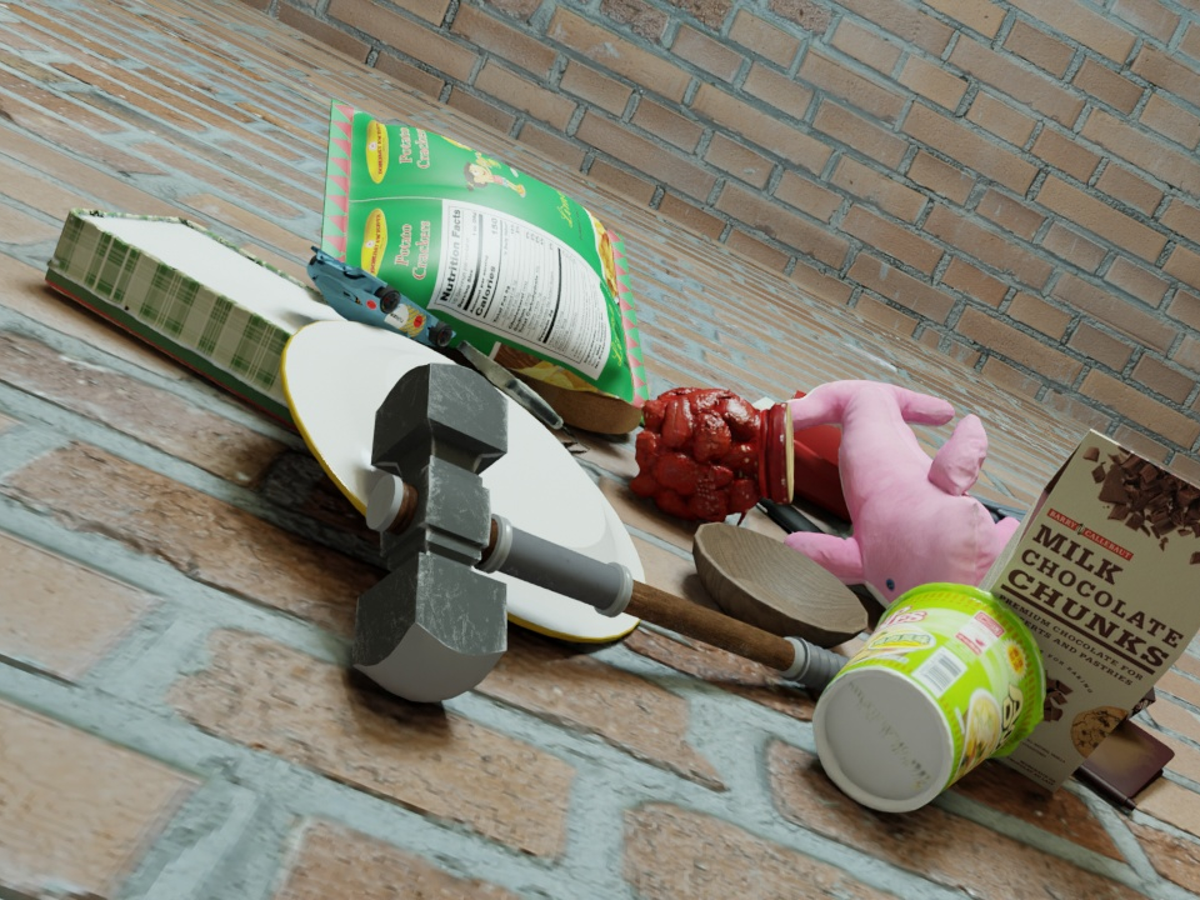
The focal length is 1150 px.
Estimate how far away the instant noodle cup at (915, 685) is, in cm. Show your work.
Opposite edges: (1015, 614), (840, 789)
True size ≈ 12.4 cm
Size in the image = sqrt((1015 - 840)^2 + (789 - 614)^2) = 247 px
Distance = focal length * true size / size in the image = 1150 * 12.4 / 247 = 57.7 cm
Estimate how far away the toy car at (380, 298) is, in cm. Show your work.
Opposite edges: (306, 272), (452, 345)
True size ≈ 9.7 cm
Size in the image = sqrt((452 - 306)^2 + (345 - 272)^2) = 163 px
Distance = focal length * true size / size in the image = 1150 * 9.7 / 163 = 68.4 cm
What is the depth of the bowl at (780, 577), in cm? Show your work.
Opposite edges: (693, 554), (868, 624)
True size ≈ 11.4 cm
Size in the image = sqrt((868 - 693)^2 + (624 - 554)^2) = 188 px
Distance = focal length * true size / size in the image = 1150 * 11.4 / 188 = 69.7 cm
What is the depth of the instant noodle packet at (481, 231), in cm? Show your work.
Opposite edges: (334, 101), (641, 403)
True size ≈ 31.2 cm
Size in the image = sqrt((641 - 334)^2 + (403 - 101)^2) = 431 px
Distance = focal length * true size / size in the image = 1150 * 31.2 / 431 = 83.2 cm
